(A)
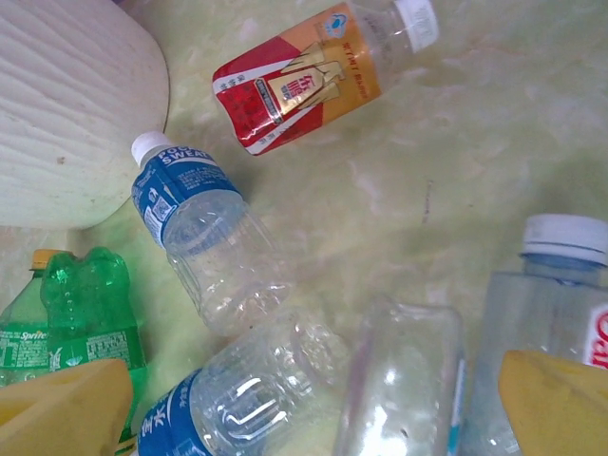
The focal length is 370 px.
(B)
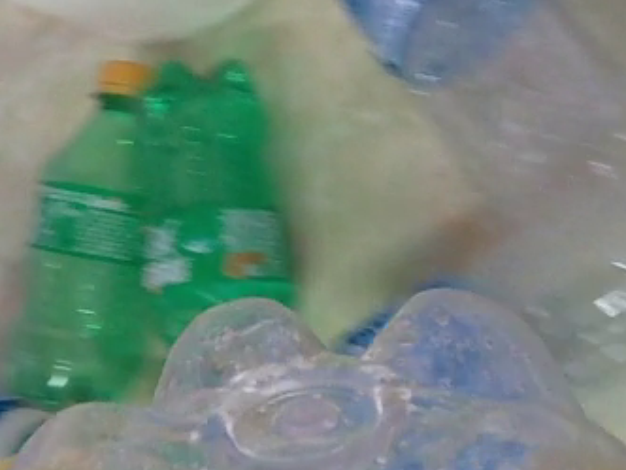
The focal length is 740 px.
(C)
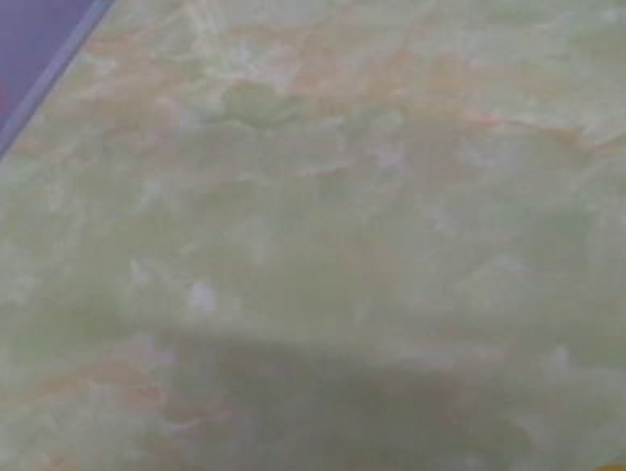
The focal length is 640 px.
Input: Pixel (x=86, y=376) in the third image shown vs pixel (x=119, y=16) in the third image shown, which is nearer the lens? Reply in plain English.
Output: Pixel (x=86, y=376) in the third image shown sits closer.
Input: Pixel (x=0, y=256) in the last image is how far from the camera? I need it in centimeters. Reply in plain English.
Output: 25.1 centimeters from the camera.
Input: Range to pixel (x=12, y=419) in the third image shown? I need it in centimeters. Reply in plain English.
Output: It's about 20.3 centimeters away.
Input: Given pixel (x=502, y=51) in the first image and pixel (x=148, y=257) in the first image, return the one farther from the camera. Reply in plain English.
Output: The farther one is pixel (x=148, y=257) in the first image.
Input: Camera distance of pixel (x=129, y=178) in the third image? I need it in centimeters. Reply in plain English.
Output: Maybe 26.4 centimeters.
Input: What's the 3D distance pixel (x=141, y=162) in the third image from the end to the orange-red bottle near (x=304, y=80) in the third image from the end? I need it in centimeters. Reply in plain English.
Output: Somewhere around 13.7 centimeters.
